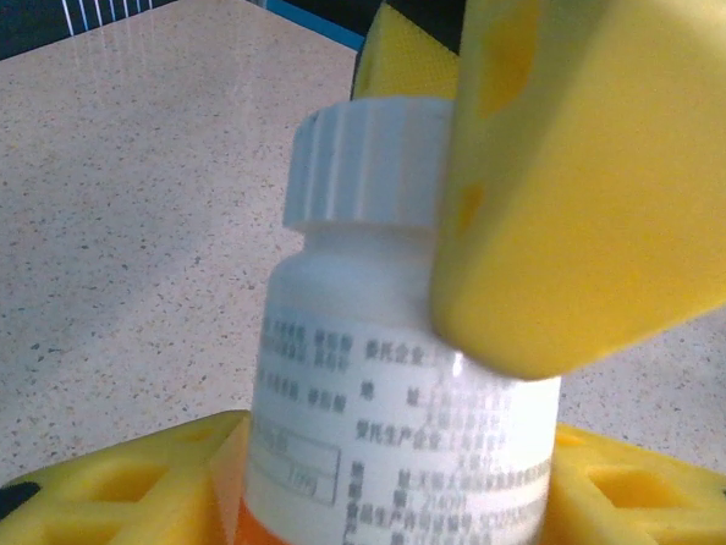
**How far are the small white bottle at pixel (389, 436) and the ribbed cap at pixel (363, 169) from each other in cm? Number only.**
3.1

**Seen from the camera, which is farther off, the point at (47, 387) or the ribbed cap at pixel (363, 169)?**
point at (47, 387)

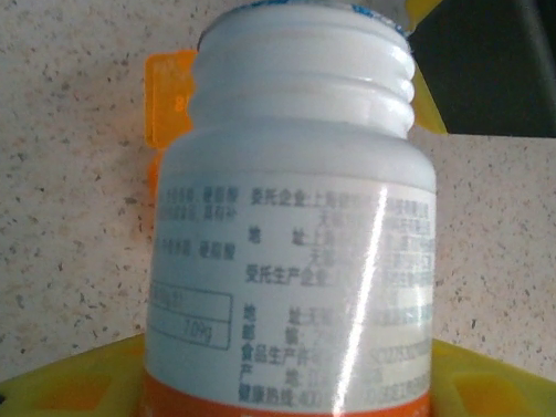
**How far are the white bottle at pixel (295, 229) and the point at (164, 62) from each other in cm? Number only.**
11.0

**Seen from the camera, which is farther off, the point at (21, 268) or the white bottle at pixel (295, 229)?**
point at (21, 268)

